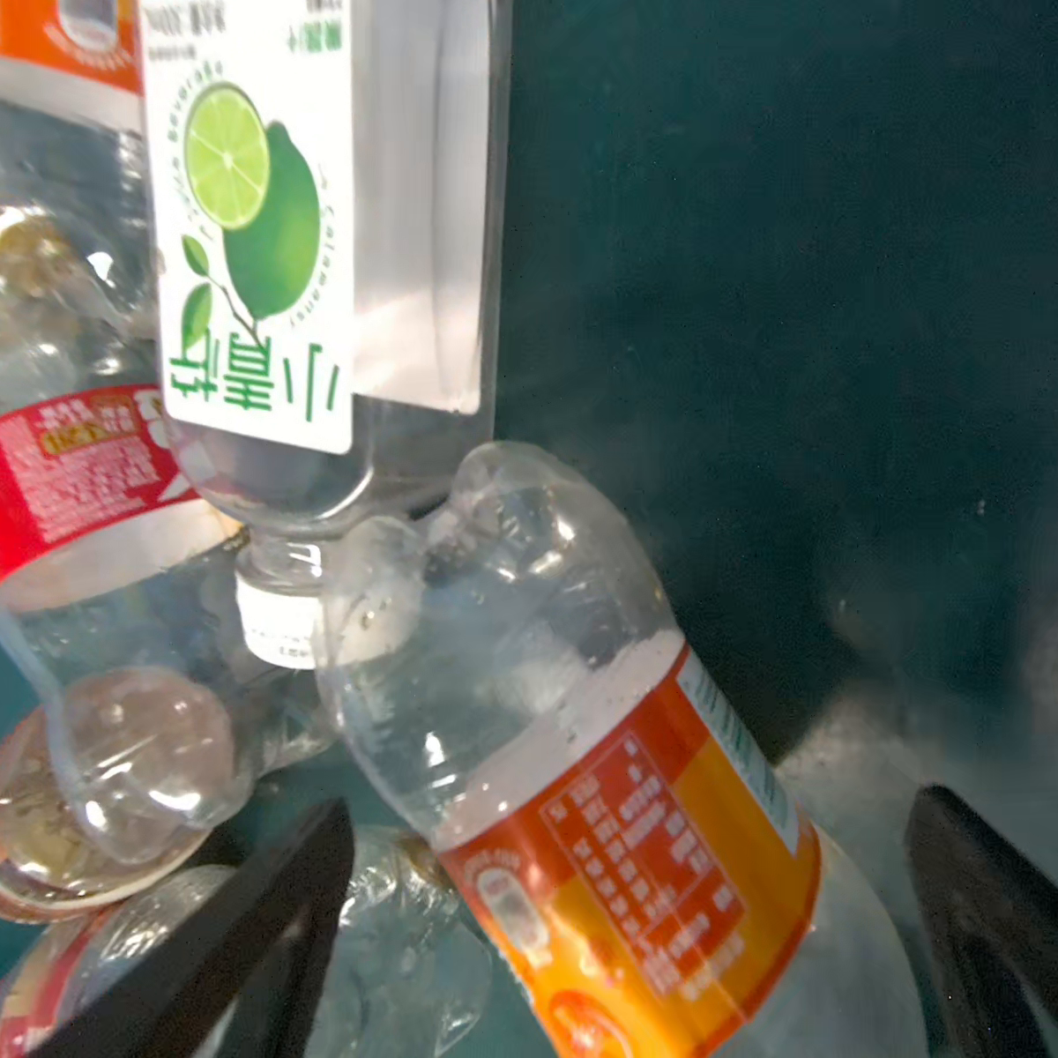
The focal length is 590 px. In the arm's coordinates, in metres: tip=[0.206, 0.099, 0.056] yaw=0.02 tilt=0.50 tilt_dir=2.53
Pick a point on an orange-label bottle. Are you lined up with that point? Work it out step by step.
Orange-label bottle: at (631, 853)
Spot straight below the gripper: (602, 827)
Gap right in the picture ~ 0.007 m
Gap up in the picture ~ 0.004 m
Picture right, in the arm's axes = (cos(yaw), sin(yaw)) = (cos(0.02), sin(0.02)) = (1.000, 0.020)
Picture up, in the arm's axes = (-sin(yaw), cos(yaw)) = (-0.020, 1.000)
Move = gap right * picture right + gap up * picture up = 0.007 * (1.000, 0.020) + 0.004 * (-0.020, 1.000) = (0.007, 0.004) m
New position = tip + move = (0.206, 0.099) + (0.007, 0.004) = (0.213, 0.103) m
Length of the move = sqrt(0.007**2 + 0.004**2) = 0.008 m
Lined up (within 0.02 m)? 0.008 < 0.02, so yes
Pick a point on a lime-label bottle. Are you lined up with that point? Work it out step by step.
Lime-label bottle: at (260, 228)
Spot straight below the gripper: (602, 827)
Gap right in the picture ~ -0.069 m
Gap up in the picture ~ 0.090 m
Picture right, in the arm's axes = (cos(yaw), sin(yaw)) = (cos(0.02), sin(0.02)) = (1.000, 0.020)
Picture up, in the arm's axes = (-sin(yaw), cos(yaw)) = (-0.020, 1.000)
Move = gap right * picture right + gap up * picture up = -0.069 * (1.000, 0.020) + 0.090 * (-0.020, 1.000) = (-0.071, 0.089) m
New position = tip + move = (0.206, 0.099) + (-0.071, 0.089) = (0.135, 0.188) m
Length of the move = sqrt((-0.071)**2 + 0.089**2) = 0.114 m
Lined up (within 0.02 m)? 0.114 >= 0.02, so no
